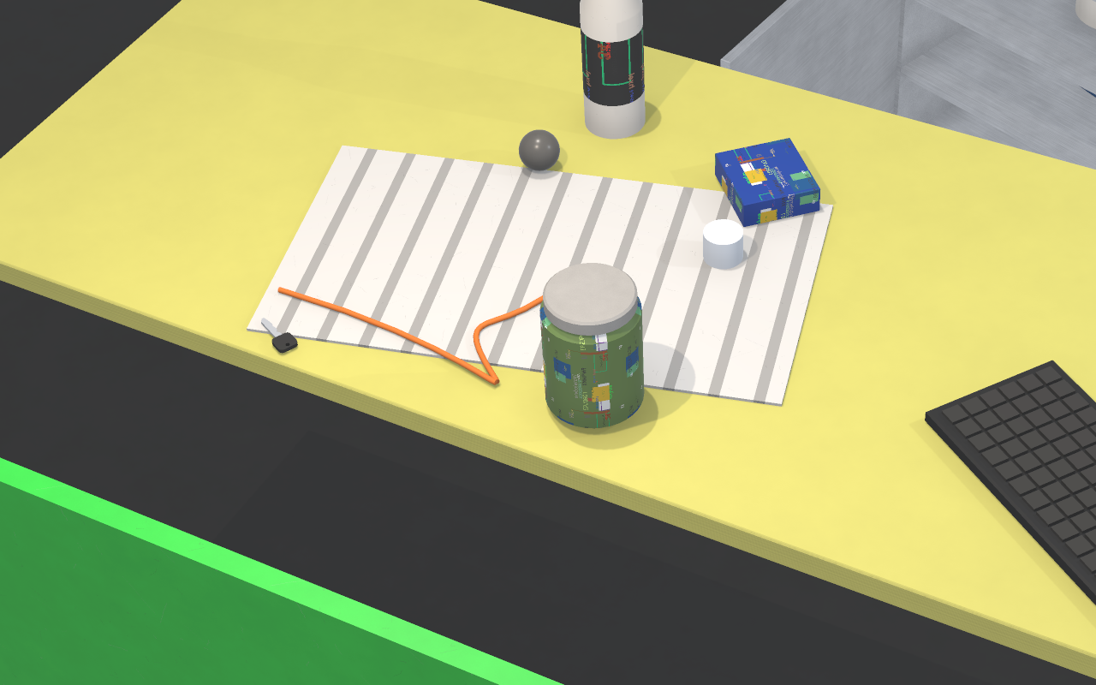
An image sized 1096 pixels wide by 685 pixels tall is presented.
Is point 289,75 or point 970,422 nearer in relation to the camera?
point 970,422

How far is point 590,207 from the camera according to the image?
214.3cm

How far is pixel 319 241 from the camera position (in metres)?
2.125

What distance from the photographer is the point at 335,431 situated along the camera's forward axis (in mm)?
3274

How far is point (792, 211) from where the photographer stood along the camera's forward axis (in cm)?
211.3

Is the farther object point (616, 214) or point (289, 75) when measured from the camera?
point (289, 75)

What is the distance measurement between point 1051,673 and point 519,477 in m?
0.781

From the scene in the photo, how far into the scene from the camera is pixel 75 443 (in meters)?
3.281

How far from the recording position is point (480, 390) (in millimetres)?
1969

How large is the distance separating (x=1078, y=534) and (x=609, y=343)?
1.326 ft

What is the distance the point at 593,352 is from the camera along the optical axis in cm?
185.5

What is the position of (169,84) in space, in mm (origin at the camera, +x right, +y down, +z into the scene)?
(-389, -266, 2329)

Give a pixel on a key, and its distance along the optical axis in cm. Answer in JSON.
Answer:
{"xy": [280, 338], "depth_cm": 202.1}

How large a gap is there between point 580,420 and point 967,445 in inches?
12.72

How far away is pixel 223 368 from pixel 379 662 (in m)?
1.822

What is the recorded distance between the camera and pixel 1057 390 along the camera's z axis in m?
1.910

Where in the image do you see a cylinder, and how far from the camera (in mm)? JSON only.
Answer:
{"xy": [723, 244], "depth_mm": 2048}

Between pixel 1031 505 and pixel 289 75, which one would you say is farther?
pixel 289 75

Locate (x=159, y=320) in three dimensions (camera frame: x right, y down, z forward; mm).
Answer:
(-353, -20, 2059)
